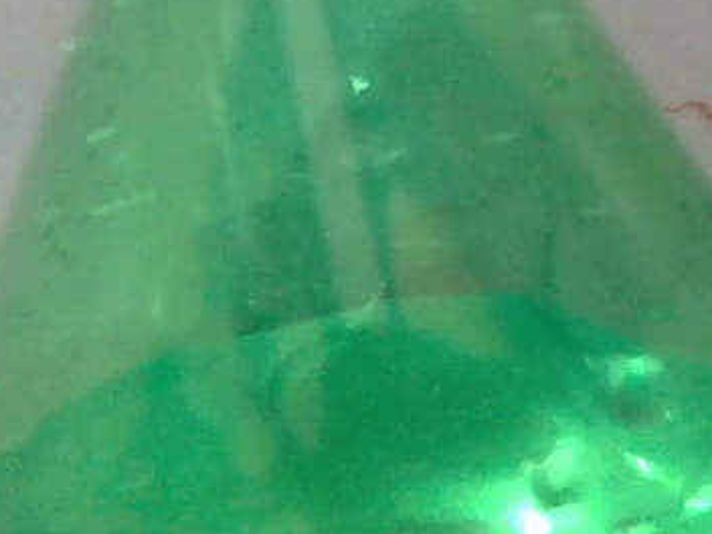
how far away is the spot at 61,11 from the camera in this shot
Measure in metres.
approximately 0.078 metres
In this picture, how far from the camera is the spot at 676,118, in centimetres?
approximately 10.3 centimetres
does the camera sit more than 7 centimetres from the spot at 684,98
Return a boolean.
true
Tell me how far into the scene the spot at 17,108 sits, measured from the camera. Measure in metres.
approximately 0.078 metres
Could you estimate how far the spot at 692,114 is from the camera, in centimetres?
approximately 10.4 centimetres
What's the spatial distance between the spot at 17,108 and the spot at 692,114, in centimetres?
approximately 8.1 centimetres
